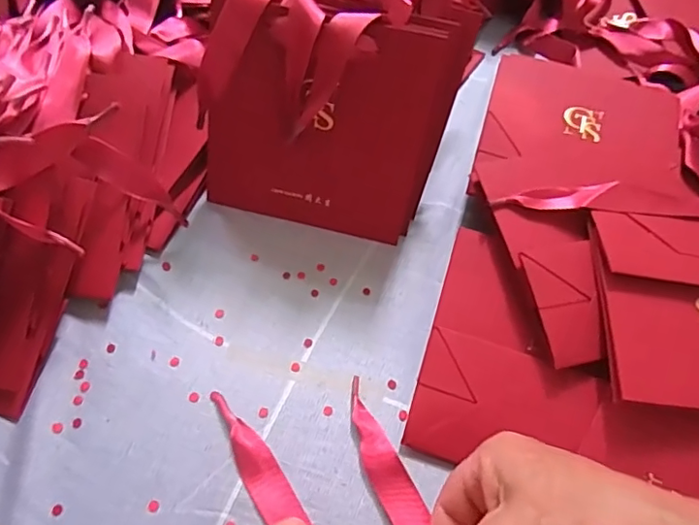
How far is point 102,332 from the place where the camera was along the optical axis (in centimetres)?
32.8

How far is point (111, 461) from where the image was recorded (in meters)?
0.290

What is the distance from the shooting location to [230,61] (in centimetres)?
32.1

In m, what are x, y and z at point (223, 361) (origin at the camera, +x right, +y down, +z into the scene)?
(-0.076, 0.059, 0.323)

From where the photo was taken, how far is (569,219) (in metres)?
0.337

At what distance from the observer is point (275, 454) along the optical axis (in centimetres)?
29.6

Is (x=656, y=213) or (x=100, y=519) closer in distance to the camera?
(x=100, y=519)

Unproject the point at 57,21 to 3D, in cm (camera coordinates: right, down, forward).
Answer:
(-19.9, -16.4, 36.5)

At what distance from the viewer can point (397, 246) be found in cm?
37.7

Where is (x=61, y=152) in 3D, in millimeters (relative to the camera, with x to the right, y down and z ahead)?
(-156, -60, 291)

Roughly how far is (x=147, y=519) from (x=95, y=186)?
18.7 cm

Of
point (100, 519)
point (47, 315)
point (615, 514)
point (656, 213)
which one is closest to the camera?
point (615, 514)

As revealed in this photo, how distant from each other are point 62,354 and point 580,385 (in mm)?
300

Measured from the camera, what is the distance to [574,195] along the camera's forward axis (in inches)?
13.49

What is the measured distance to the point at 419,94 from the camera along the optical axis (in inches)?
12.82

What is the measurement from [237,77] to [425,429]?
0.766ft

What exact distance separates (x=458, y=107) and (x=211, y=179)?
21.7 cm

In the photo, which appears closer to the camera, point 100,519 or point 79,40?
point 100,519

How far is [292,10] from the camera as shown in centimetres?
29.7

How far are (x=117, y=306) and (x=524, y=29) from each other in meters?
0.436

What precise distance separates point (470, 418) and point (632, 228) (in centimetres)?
15.3

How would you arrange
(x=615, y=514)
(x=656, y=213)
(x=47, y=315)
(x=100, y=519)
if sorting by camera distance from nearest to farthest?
(x=615, y=514) → (x=100, y=519) → (x=47, y=315) → (x=656, y=213)

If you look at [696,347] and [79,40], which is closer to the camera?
[696,347]
